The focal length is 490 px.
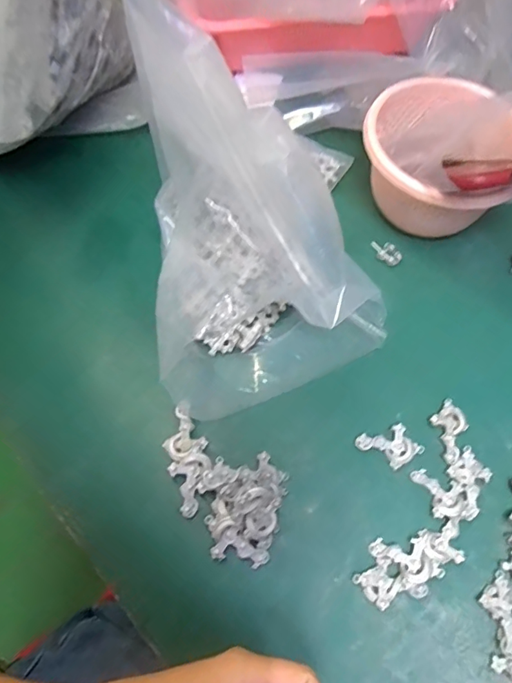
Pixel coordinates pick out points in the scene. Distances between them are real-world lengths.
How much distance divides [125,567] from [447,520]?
0.770ft

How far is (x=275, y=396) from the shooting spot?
0.386 meters

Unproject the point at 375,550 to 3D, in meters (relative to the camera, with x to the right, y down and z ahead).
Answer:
(0.088, 0.153, 0.347)

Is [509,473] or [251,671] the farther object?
[509,473]

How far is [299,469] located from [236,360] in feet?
0.345

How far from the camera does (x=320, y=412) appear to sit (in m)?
0.391

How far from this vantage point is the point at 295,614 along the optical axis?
332 millimetres

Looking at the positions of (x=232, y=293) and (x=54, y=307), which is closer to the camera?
(x=232, y=293)

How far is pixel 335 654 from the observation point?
321mm

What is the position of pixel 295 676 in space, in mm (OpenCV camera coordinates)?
(21, 173, 248)

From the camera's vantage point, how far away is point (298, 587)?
0.339 m

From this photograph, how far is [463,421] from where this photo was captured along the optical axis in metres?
0.386

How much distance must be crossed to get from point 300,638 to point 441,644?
0.097 metres

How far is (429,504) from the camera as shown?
0.359 meters

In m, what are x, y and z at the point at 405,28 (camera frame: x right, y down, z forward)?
(0.162, -0.336, 0.513)

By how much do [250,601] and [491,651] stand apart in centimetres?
16.9

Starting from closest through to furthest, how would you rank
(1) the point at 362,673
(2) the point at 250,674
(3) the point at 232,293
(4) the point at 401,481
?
(2) the point at 250,674 < (1) the point at 362,673 < (4) the point at 401,481 < (3) the point at 232,293

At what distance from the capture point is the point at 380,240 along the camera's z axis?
18.57 inches

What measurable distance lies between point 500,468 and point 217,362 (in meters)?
0.247

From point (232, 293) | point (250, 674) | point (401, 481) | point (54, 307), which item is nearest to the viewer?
point (250, 674)

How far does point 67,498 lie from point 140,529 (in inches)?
2.40

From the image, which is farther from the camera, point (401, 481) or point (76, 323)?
point (76, 323)

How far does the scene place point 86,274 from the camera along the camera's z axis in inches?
18.01
